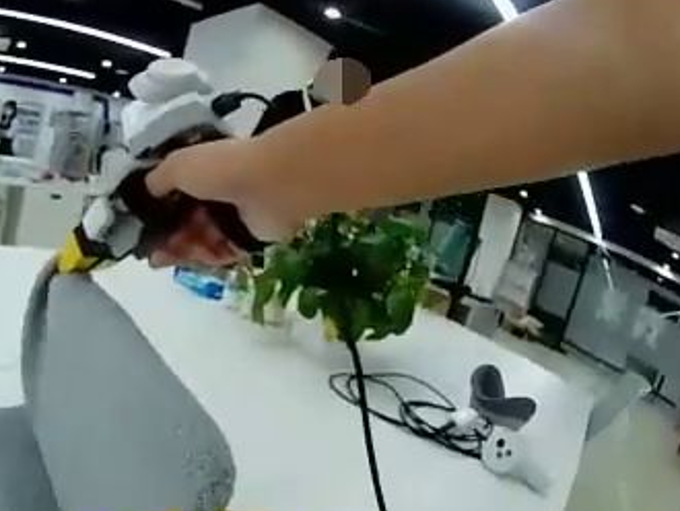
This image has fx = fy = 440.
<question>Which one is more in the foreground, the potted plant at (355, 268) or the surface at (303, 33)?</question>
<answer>the potted plant at (355, 268)</answer>
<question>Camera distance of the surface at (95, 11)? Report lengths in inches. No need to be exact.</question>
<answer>about 151 inches</answer>
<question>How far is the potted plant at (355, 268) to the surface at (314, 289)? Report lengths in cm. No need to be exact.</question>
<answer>about 8 centimetres</answer>
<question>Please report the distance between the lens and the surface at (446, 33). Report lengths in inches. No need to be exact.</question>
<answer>about 134 inches</answer>
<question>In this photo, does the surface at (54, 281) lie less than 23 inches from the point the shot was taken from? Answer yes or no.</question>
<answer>yes</answer>
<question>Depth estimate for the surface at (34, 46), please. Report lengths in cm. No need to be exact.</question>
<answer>about 461 centimetres</answer>
